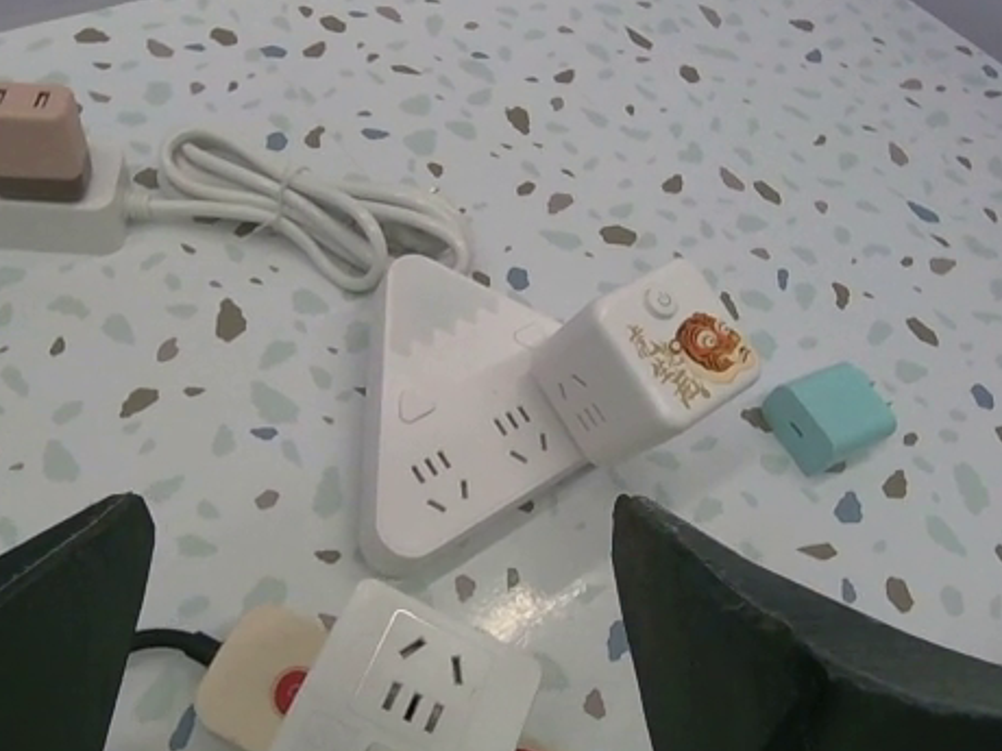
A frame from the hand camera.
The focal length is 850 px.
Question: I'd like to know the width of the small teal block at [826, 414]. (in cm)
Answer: 4.8

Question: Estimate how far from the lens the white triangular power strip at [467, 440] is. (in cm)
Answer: 34.3

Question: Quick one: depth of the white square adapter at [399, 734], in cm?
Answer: 26.6

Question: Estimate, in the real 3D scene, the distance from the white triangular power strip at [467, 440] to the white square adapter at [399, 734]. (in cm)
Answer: 11.8

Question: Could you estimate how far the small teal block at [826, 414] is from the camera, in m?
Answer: 0.387

